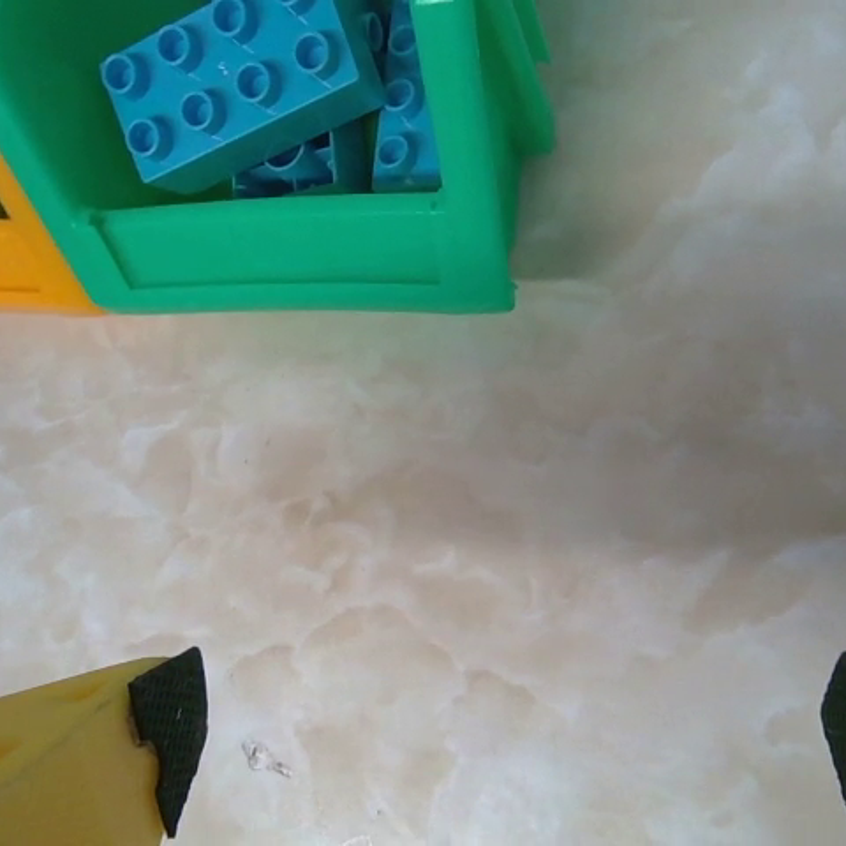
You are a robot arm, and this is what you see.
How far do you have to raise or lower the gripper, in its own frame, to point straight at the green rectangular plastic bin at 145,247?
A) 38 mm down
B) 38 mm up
B
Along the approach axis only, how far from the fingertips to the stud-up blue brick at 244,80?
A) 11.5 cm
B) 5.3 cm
A
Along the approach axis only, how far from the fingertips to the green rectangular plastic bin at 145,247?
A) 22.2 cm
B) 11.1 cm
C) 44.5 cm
B
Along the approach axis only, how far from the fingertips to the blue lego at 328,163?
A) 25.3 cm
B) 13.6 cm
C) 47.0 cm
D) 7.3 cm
B
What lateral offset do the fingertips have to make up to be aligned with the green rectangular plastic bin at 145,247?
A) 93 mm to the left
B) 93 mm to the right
A
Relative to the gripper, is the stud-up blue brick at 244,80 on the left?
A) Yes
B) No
A
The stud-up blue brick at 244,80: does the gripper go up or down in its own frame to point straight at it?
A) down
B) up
B
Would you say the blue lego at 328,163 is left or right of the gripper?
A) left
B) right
A
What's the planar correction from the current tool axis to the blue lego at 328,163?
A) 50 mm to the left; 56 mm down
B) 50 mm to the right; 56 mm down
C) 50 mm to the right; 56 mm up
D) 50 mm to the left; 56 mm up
D
